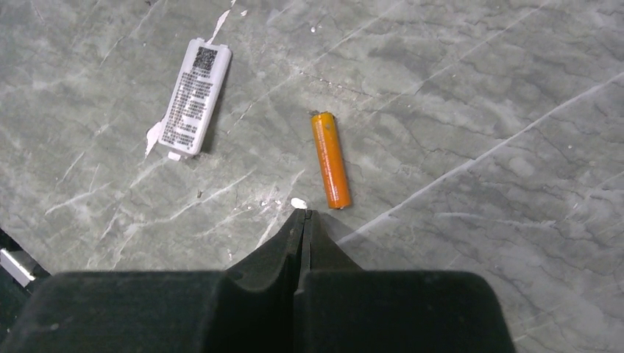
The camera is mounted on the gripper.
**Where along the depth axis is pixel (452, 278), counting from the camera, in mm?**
That's 33 mm.

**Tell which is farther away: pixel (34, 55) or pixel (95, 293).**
That would be pixel (34, 55).

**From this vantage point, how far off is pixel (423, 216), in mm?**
Around 143 mm.

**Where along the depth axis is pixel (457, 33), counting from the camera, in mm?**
About 135 mm from the camera.

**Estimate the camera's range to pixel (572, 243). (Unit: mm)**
Depth: 130 mm.

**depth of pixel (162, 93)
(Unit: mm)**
It's about 169 mm away.

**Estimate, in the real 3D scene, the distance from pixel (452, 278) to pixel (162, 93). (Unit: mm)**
~176 mm

